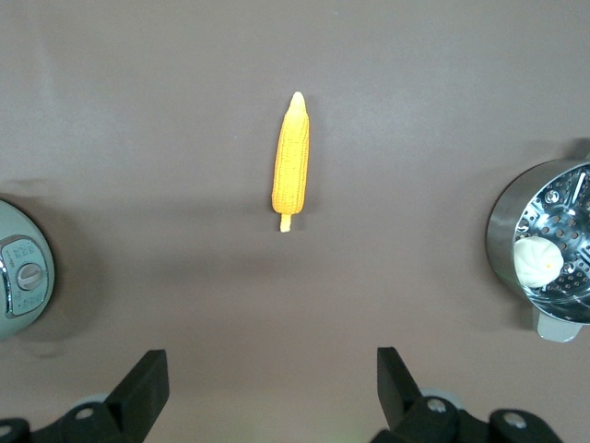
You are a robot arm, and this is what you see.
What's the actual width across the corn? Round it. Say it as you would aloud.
two inches

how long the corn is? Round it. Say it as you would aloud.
eight inches

